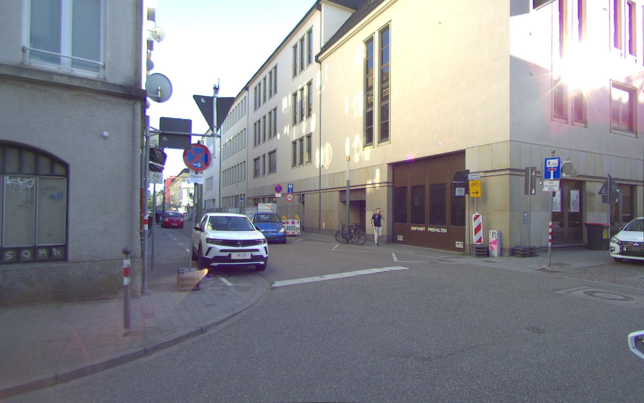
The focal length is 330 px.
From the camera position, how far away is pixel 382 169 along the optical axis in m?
17.8

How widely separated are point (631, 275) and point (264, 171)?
99.0ft

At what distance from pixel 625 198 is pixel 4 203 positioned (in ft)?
72.2

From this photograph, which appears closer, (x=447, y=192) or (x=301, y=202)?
(x=447, y=192)

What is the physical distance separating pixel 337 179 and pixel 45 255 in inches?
682

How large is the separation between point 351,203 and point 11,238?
720 inches

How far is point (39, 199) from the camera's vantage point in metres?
5.57

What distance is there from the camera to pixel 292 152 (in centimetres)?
2861

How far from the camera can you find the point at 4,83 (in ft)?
16.9

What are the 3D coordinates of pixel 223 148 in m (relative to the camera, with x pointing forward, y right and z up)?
(51.68, -15.82, 8.36)

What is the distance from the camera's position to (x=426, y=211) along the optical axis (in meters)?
15.7

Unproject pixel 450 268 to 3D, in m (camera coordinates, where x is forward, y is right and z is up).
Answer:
(8.63, 3.29, -1.63)

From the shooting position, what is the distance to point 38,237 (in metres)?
5.54

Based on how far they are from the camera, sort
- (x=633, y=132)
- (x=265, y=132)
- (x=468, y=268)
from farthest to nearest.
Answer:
(x=265, y=132) > (x=633, y=132) > (x=468, y=268)

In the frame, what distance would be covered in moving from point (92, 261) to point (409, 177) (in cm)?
1399

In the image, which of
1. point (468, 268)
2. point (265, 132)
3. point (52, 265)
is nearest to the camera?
point (52, 265)

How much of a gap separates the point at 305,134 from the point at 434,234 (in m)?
14.5

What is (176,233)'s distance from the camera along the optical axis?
20.6 metres

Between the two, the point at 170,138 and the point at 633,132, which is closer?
the point at 170,138

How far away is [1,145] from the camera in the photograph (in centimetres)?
529

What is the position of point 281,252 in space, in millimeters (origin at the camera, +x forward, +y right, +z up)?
(12394, -1614, -1730)

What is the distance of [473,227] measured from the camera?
12.3 metres

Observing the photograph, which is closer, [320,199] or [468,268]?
[468,268]
